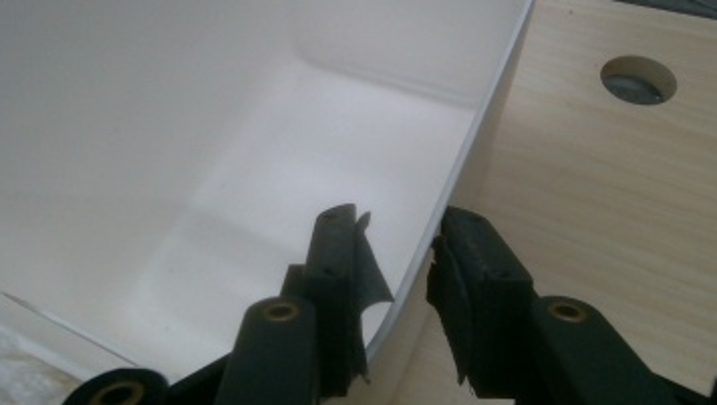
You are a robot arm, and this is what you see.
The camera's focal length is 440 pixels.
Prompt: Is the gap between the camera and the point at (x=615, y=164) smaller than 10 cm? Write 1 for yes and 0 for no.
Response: 0

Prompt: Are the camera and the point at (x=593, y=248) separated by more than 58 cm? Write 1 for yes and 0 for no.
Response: 0

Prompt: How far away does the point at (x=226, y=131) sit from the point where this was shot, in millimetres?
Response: 300 mm

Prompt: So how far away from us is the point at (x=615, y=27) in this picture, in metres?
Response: 0.337 m

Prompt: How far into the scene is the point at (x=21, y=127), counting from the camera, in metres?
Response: 0.199 m

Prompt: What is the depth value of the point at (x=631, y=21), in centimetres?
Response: 33.9 cm

